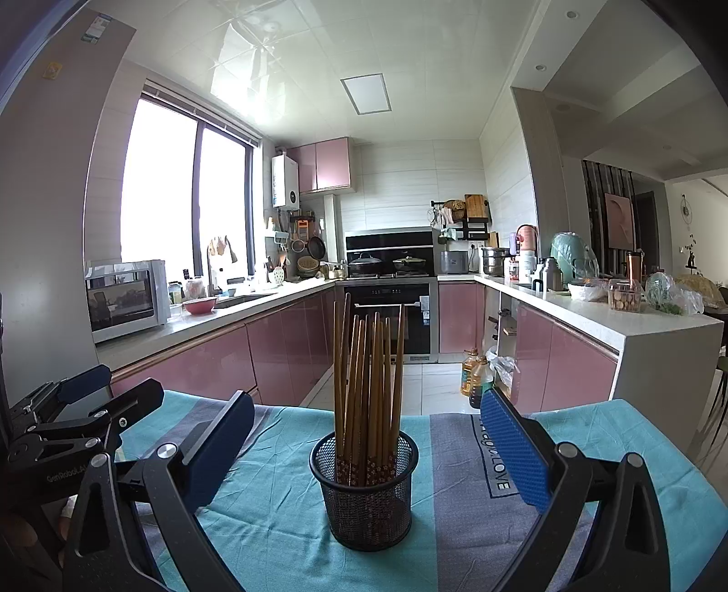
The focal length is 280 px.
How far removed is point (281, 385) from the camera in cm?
150.6

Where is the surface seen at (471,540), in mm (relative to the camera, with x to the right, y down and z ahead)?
(99, 213, 185)

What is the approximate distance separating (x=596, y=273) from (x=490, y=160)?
166.2 centimetres

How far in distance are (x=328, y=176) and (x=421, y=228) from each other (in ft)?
3.635

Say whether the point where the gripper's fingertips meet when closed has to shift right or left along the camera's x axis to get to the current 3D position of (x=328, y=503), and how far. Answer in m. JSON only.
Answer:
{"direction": "left", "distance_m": 0.032}

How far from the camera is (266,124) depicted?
199.0 cm

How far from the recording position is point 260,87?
1.389 metres

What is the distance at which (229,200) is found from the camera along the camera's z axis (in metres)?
2.030

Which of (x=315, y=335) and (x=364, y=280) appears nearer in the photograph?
(x=315, y=335)

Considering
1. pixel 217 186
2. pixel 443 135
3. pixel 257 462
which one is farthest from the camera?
pixel 443 135

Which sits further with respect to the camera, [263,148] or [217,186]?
[263,148]

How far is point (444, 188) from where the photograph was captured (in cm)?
272.1

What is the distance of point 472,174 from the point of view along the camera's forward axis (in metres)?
2.625

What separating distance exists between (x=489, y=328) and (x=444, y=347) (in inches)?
21.78

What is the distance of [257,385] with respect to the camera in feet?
4.085

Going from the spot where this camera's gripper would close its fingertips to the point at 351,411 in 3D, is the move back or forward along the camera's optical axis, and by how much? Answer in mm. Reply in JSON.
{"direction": "forward", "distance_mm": 112}

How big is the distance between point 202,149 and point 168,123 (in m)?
0.417

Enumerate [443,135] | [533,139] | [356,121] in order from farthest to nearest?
[443,135], [356,121], [533,139]

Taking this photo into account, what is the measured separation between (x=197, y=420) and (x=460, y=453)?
430 mm

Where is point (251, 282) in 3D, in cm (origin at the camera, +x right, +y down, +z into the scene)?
(-97.1, -28.1, 223.1)

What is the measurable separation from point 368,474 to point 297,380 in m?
1.602

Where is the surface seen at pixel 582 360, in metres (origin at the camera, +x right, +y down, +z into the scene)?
(0.627, 0.132, 0.622)

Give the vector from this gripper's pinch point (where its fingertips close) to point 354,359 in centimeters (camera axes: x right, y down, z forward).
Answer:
(-1.1, 0.3, 12.3)

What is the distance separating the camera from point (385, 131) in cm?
241.9

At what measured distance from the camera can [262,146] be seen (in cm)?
220.3

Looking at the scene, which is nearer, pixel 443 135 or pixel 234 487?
pixel 234 487

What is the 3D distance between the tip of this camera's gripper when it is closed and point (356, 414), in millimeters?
128
